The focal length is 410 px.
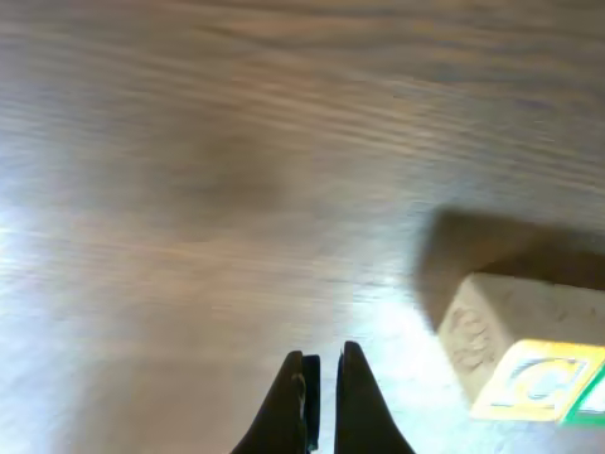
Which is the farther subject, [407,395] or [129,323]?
[407,395]

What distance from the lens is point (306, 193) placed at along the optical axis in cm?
11.0

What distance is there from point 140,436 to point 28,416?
0.04 m

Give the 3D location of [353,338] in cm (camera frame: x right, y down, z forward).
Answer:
(1.7, 3.7, 13.7)

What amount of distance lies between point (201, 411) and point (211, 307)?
4.9cm

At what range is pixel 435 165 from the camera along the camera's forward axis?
4.29 inches

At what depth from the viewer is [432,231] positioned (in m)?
0.12

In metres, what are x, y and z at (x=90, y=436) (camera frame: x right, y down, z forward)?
(-0.078, 0.077, 0.151)

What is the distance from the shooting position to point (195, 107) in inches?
3.84

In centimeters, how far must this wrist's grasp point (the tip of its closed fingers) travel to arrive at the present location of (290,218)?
4.1

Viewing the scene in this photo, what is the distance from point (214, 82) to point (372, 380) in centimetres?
7.3

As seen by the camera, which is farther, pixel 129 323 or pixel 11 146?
pixel 129 323

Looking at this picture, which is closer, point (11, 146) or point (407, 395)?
point (11, 146)

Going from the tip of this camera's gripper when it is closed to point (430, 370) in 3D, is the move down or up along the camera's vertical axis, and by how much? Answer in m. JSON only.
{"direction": "down", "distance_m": 0.018}

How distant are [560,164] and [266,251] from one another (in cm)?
8.6

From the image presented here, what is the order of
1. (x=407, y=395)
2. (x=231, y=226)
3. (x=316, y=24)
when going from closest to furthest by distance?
(x=316, y=24) < (x=231, y=226) < (x=407, y=395)

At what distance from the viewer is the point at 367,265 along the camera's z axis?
0.12 metres

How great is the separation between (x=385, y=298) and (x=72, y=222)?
0.303 ft

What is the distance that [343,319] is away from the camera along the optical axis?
0.13 metres

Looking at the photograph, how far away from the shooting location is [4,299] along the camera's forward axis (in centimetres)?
11.9

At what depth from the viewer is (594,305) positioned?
126 millimetres

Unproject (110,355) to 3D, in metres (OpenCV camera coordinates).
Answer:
(-0.062, 0.041, 0.132)

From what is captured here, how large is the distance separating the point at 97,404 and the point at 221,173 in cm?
9.7

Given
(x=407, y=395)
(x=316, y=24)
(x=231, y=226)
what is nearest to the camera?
(x=316, y=24)

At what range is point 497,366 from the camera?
108 mm

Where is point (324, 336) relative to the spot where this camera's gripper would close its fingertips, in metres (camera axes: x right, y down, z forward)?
(0.006, 0.002, 0.040)

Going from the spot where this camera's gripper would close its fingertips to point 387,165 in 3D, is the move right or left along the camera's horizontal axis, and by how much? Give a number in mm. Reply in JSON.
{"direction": "right", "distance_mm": 21}
